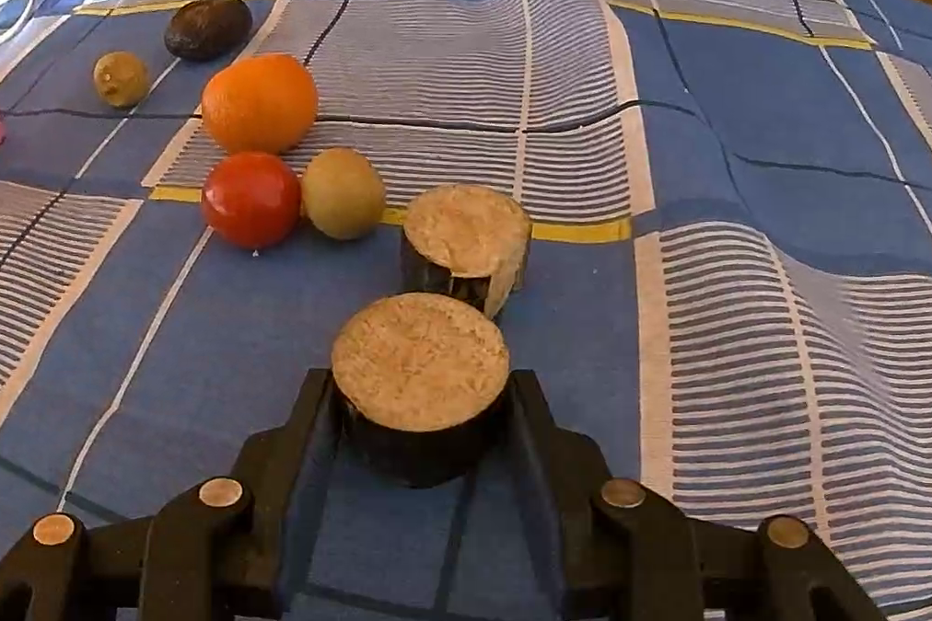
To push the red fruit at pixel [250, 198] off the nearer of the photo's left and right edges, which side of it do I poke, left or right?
right
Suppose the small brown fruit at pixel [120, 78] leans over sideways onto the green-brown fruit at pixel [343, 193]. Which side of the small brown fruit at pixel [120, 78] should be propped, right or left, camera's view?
right
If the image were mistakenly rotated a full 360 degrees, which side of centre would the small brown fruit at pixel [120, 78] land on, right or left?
left
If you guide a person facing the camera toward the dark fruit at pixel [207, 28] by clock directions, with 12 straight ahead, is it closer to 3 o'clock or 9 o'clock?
3 o'clock
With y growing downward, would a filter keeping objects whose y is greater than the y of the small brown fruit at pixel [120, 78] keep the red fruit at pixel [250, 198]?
yes
